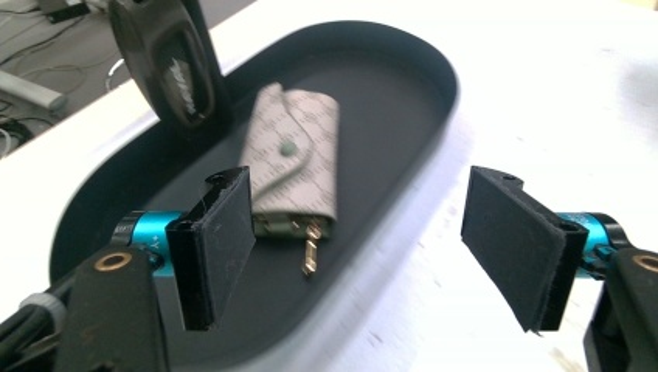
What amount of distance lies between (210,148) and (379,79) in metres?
0.153

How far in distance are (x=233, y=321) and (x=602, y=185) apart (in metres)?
0.257

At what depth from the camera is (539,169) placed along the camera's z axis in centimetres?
24.3

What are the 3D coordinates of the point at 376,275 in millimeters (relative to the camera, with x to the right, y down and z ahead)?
(28, 52, 192)

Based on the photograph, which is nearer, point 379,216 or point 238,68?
point 379,216

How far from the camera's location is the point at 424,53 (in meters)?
0.276

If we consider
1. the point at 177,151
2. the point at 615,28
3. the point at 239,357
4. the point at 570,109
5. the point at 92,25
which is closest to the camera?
the point at 239,357

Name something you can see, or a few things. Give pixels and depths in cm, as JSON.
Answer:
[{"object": "small brass key", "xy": [311, 251], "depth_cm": 19.6}, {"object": "key pouch", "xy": [297, 158], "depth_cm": 19.6}]

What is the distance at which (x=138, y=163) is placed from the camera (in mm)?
212

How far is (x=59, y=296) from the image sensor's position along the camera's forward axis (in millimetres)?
66

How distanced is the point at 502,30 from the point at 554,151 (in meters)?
0.172

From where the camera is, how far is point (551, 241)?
72 millimetres

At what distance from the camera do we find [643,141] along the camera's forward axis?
257mm

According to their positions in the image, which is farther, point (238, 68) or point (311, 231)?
point (238, 68)

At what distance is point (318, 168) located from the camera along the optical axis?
0.203 metres

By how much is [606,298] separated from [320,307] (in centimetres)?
13.4

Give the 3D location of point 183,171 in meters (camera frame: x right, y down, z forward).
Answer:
(-0.099, -0.010, 0.231)

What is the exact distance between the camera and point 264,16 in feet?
1.269
